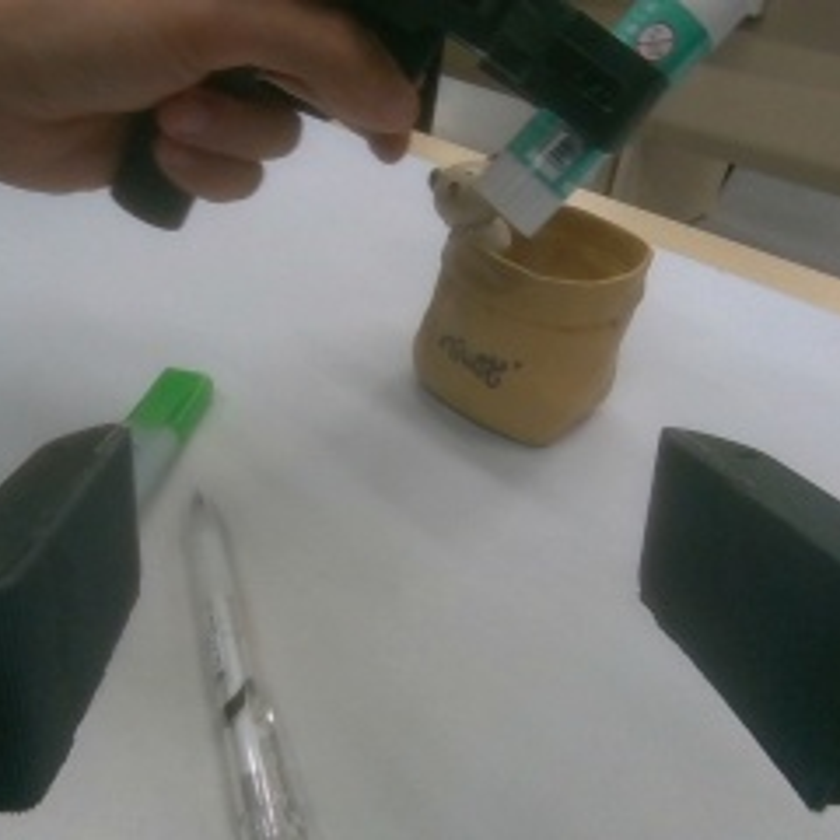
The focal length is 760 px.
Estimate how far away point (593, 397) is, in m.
0.307
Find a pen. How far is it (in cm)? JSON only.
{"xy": [264, 792], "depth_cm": 19.2}
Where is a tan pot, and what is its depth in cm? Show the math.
Pixel: (530, 309)
Endpoints: (439, 287), (618, 349)
Size in pixels = √((618 - 439)² + (349 - 287)²) = 189 px
Actual size ≈ 7.3 cm
Depth = focal length · actual size / size in pixels = 760 · 7.3 / 189 = 29.4 cm
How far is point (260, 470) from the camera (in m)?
0.298
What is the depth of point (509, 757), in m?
0.208
